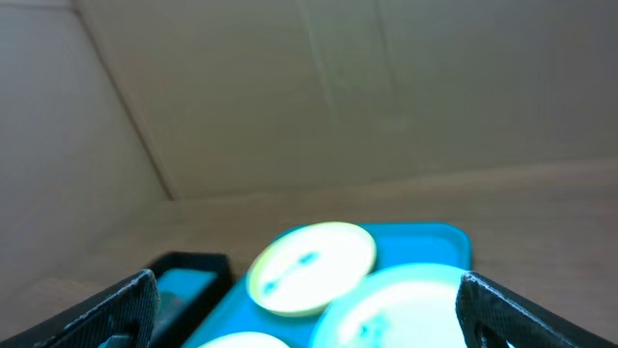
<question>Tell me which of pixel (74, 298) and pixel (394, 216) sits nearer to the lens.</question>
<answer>pixel (394, 216)</answer>
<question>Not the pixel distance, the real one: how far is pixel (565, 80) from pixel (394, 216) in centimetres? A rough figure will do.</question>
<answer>around 32 centimetres</answer>
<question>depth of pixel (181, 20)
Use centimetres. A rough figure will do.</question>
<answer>around 73 centimetres</answer>
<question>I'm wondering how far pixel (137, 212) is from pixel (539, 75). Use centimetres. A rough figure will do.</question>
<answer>around 110 centimetres</answer>
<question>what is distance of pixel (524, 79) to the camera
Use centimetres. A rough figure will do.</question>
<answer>around 48 centimetres</answer>
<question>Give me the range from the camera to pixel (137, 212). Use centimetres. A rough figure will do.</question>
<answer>around 103 centimetres</answer>
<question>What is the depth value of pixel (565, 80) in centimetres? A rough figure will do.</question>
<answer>around 46 centimetres</answer>
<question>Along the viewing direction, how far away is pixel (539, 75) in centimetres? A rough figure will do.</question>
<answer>around 47 centimetres</answer>
